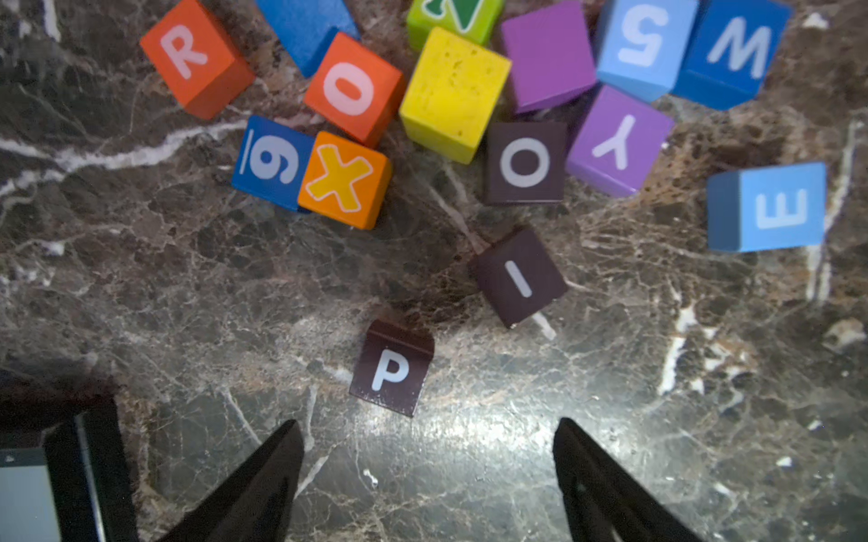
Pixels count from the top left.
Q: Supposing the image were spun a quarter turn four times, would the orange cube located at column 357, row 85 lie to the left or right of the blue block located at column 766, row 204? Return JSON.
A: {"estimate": "left"}
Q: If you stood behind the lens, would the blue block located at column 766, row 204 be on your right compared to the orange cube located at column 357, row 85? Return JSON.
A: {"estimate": "yes"}
